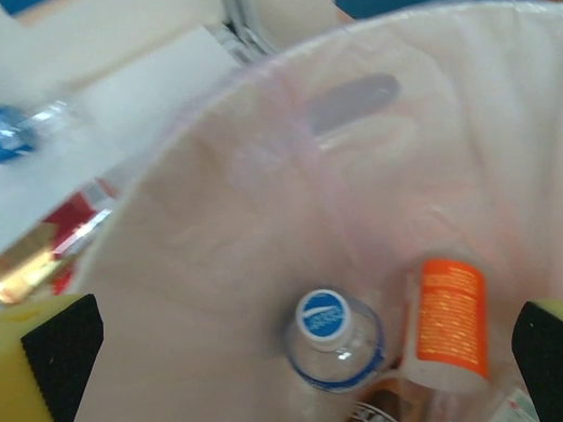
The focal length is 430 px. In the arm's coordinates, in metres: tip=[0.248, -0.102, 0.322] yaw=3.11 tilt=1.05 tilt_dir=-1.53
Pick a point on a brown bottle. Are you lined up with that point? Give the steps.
Brown bottle: at (393, 403)
Spot straight below the gripper: (344, 404)
Error right in the picture ≈ 0.035 m
Error up in the picture ≈ 0.001 m
Picture right, in the arm's axes = (cos(yaw), sin(yaw)) = (cos(3.11), sin(3.11)) = (-1.000, 0.032)
Picture up, in the arm's axes = (-sin(yaw), cos(yaw)) = (-0.032, -1.000)
Move = error right × picture right + error up × picture up = 0.035 × (-1.000, 0.032) + 0.001 × (-0.032, -1.000) = (-0.035, 0.000) m
Goal = tip + move = (0.248, -0.102) + (-0.035, 0.000) = (0.213, -0.102) m
Distance to move = √((-0.035)² + 0.000²) = 0.035 m
Lined up (within 0.02 m)? 0.035 ≥ 0.02, so no
